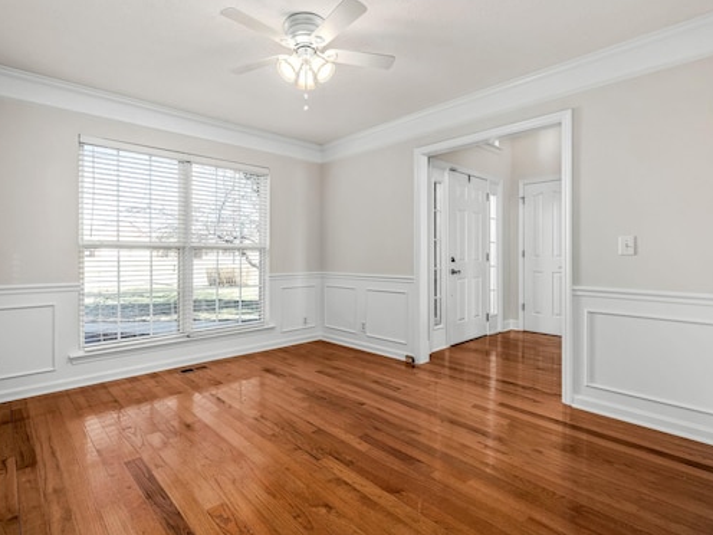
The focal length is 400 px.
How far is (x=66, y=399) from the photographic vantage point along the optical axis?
3065 millimetres

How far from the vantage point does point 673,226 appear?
8.73ft

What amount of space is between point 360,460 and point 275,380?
1.55 metres

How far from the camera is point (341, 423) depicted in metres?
2.69

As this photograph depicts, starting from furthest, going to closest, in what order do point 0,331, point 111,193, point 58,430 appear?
point 111,193 → point 0,331 → point 58,430

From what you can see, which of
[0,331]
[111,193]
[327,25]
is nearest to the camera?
[327,25]

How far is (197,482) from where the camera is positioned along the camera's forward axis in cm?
197

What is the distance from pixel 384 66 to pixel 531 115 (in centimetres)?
150

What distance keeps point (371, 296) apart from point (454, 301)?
1.06 meters

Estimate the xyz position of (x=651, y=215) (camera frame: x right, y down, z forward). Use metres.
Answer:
(1.93, -0.34, 2.74)

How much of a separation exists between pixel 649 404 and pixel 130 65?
4.34 meters

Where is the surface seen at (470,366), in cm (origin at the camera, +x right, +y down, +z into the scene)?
(113, 99, 410)

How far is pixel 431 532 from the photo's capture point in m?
1.66

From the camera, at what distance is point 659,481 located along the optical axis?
2.09 metres

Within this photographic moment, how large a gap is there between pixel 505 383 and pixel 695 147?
7.07 feet

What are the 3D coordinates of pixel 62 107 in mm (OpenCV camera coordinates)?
(-2446, -1331, 3239)

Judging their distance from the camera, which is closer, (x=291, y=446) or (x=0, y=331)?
(x=291, y=446)

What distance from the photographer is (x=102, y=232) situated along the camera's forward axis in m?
3.49

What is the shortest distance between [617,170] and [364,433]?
2474 mm

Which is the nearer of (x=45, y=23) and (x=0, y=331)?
(x=45, y=23)

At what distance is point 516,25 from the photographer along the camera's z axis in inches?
99.6

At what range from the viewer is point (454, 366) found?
161 inches

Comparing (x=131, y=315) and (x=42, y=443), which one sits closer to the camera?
(x=42, y=443)
